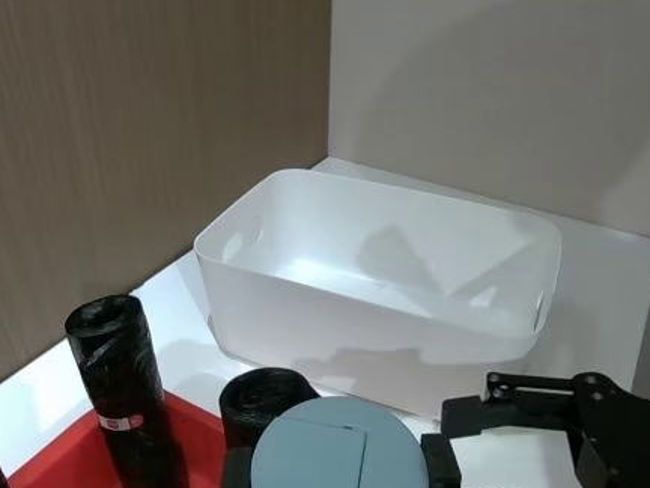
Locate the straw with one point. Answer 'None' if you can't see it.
None
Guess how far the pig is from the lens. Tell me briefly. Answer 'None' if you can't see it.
None
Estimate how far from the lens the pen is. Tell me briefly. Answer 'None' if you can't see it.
None
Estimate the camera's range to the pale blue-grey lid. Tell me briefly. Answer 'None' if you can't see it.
That's 16.3 centimeters.
